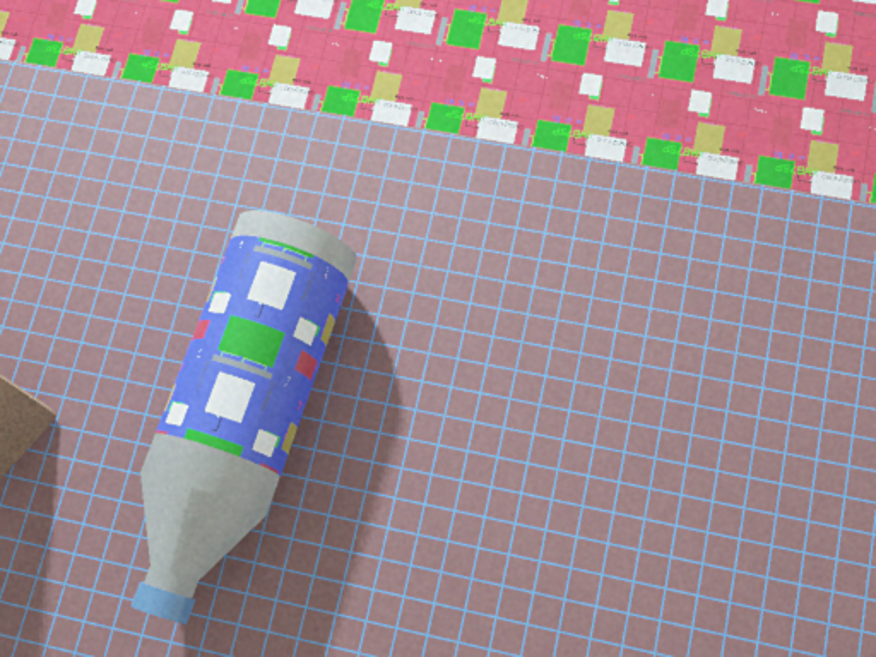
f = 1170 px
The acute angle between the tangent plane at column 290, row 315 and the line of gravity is 55°.
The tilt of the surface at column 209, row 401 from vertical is 85°.
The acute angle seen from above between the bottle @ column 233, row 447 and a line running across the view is 72°.
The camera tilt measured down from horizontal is 72°.
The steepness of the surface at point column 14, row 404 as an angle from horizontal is 73°.
